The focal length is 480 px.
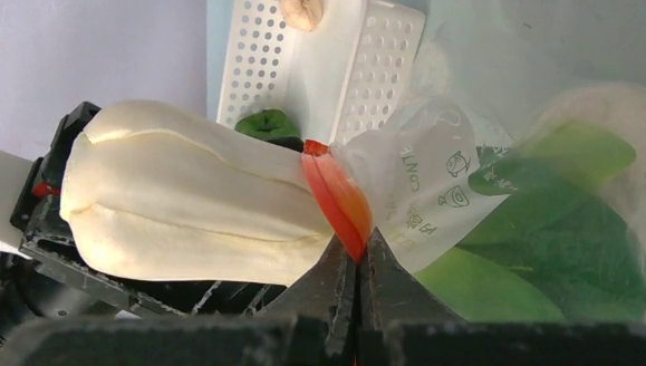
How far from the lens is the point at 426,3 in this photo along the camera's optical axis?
0.420 meters

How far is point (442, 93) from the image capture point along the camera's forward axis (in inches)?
16.34

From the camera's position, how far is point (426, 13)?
0.421 meters

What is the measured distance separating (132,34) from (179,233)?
0.685 m

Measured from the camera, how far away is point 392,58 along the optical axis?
1.358 ft

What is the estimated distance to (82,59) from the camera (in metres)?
0.709

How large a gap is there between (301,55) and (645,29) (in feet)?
1.206

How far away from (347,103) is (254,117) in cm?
19.9

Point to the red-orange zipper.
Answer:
(336,194)

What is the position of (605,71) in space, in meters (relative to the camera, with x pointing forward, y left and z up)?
(0.305, -0.189, 0.074)

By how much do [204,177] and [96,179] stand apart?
0.030m

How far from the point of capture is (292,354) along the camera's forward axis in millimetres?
35

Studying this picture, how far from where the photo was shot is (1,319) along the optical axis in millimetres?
243

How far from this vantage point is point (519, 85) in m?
0.356

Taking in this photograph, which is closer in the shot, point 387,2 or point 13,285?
point 13,285

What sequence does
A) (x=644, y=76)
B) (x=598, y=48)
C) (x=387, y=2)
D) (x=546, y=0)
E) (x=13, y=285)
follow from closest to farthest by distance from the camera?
1. (x=13, y=285)
2. (x=644, y=76)
3. (x=598, y=48)
4. (x=546, y=0)
5. (x=387, y=2)

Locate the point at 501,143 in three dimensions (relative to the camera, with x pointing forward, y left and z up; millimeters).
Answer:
(362, -139, 31)

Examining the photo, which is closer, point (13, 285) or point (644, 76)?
point (13, 285)
